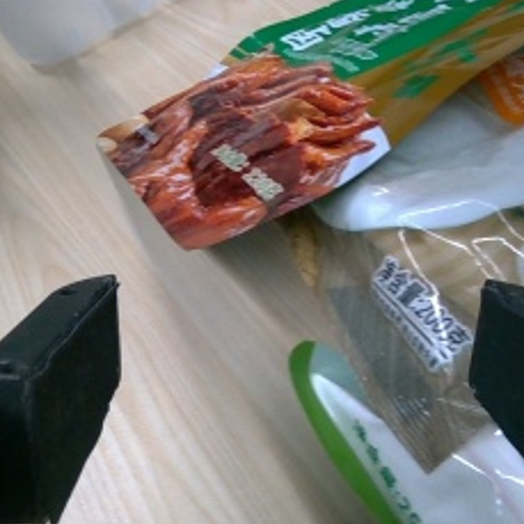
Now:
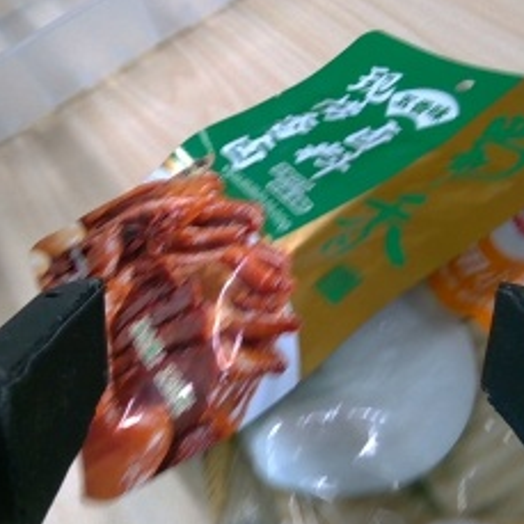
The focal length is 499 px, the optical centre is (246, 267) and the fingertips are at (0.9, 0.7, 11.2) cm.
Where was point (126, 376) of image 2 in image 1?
[214, 182]
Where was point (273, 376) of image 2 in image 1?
[362, 154]
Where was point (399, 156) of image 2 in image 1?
[456, 18]
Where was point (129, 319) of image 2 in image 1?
[208, 148]
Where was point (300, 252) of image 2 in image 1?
[372, 84]
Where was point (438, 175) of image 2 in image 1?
[498, 16]
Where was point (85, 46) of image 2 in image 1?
out of view
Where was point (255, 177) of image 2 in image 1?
[316, 51]
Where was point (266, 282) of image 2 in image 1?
[342, 105]
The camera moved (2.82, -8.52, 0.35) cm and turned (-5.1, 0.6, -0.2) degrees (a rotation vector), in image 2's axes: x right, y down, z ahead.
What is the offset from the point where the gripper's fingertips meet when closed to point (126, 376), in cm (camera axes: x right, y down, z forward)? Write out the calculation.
Match in image 1: (214, 182)
Lens distortion: small
With the camera's turn undone = (214, 182) rotated by (5.1, -0.6, 0.2) degrees = (208, 135)
Parallax in y = 135 - 376 = -241 px
Pixels from centre = 135 - 267 = -132 px
Depth = (focal length · move down - pixels from centre · move ahead) / parallax = (499 · (-8.52) - (-132) · 0.35) / (-241) = (-4251.48 - (-46.2)) / (-241) = -4205.28 / (-241) = 17.4 cm
Right of the camera = (x - centre x) · depth / focal length = (126 - 246) · 17.4 / 499 = -4.2 cm
Down from the camera = (y - centre y) · depth / focal length = (376 - 267) · 17.4 / 499 = 3.8 cm
From the fingertips = (right, down, depth) - fingertips = (-4.2, 3.8, 17.4) - (0.9, 0.7, 11.2) = (-5.1, 3.1, 6.2) cm
Between the fingers? no
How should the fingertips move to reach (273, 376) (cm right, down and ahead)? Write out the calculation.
Match in image 1: (362, 154)
Lens distortion: small
With the camera's turn undone = (362, 154) rotated by (5.1, -0.6, 0.2) degrees = (360, 107)
Parallax in y = 107 - 376 = -269 px
Pixels from centre = 107 - 267 = -160 px
Depth = (focal length · move down - pixels from centre · move ahead) / parallax = (499 · (-8.52) - (-160) · 0.35) / (-269) = (-4251.48 - (-56)) / (-269) = -4195.48 / (-269) = 15.6 cm
Right of the camera = (x - centre x) · depth / focal length = (273 - 246) · 15.6 / 499 = 0.8 cm
Down from the camera = (y - centre y) · depth / focal length = (376 - 267) · 15.6 / 499 = 3.4 cm
From the fingertips = (right, down, depth) - fingertips = (0.8, 3.4, 15.6) - (0.9, 0.7, 11.2) = (-0.1, 2.7, 4.4) cm
Between the fingers? no
